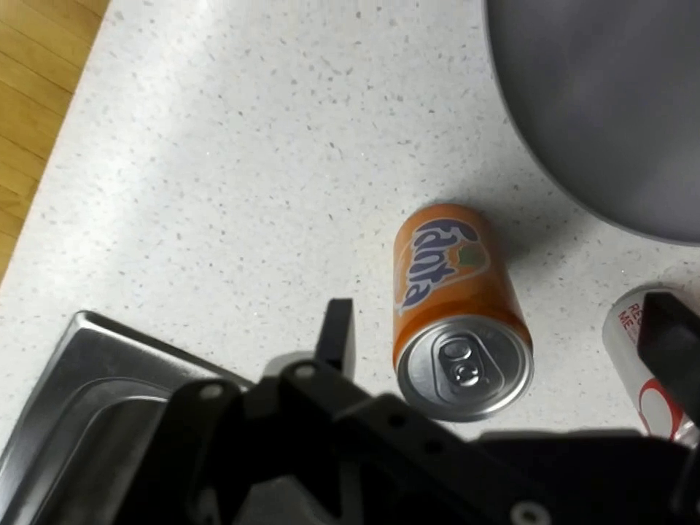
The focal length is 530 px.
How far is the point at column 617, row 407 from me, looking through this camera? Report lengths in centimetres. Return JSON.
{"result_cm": 34.5}
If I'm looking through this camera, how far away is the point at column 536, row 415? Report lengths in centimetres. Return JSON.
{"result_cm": 35.3}
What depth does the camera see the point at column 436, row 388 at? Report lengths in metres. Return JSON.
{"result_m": 0.210}
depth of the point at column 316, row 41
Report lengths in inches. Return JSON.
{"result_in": 9.7}
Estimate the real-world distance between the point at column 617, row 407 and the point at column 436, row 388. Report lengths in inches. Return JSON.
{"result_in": 8.0}
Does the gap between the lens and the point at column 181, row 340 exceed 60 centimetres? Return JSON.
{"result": false}
